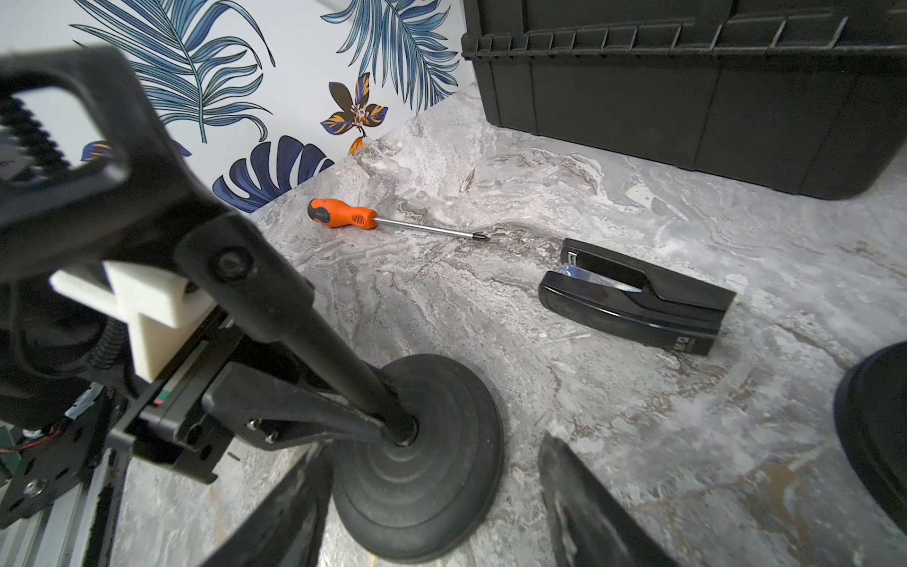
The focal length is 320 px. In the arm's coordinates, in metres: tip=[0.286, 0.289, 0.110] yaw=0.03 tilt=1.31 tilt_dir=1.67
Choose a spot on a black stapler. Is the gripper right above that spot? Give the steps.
Black stapler: at (656, 308)
Spot straight below the gripper: (494, 538)
Gap right in the picture ≈ 0.114 m
Gap up in the picture ≈ 0.093 m
Picture right, in the arm's axes = (cos(yaw), sin(yaw)) = (cos(0.03), sin(0.03)) = (1.000, 0.030)
Picture up, in the arm's axes = (-sin(yaw), cos(yaw)) = (-0.030, 1.000)
Move = gap right × picture right + gap up × picture up = 0.114 × (1.000, 0.030) + 0.093 × (-0.030, 1.000) = (0.111, 0.096) m
Target = tip + move = (0.286, 0.289) + (0.111, 0.096) = (0.397, 0.385) m
Length of the move = √(0.111² + 0.096²) = 0.147 m
Lined up (within 0.02 m)? 0.147 ≥ 0.02, so no
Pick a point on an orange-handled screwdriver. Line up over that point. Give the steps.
Orange-handled screwdriver: at (329, 211)
Spot straight below the gripper: (494, 538)
Gap right in the picture ≈ -0.168 m
Gap up in the picture ≈ 0.315 m
Picture right, in the arm's axes = (cos(yaw), sin(yaw)) = (cos(0.03), sin(0.03)) = (1.000, 0.030)
Picture up, in the arm's axes = (-sin(yaw), cos(yaw)) = (-0.030, 1.000)
Move = gap right × picture right + gap up × picture up = -0.168 × (1.000, 0.030) + 0.315 × (-0.030, 1.000) = (-0.177, 0.310) m
Target = tip + move = (0.286, 0.289) + (-0.177, 0.310) = (0.109, 0.599) m
Length of the move = √((-0.177)² + 0.310²) = 0.357 m
Already lined up (within 0.02 m)? 0.357 ≥ 0.02, so no
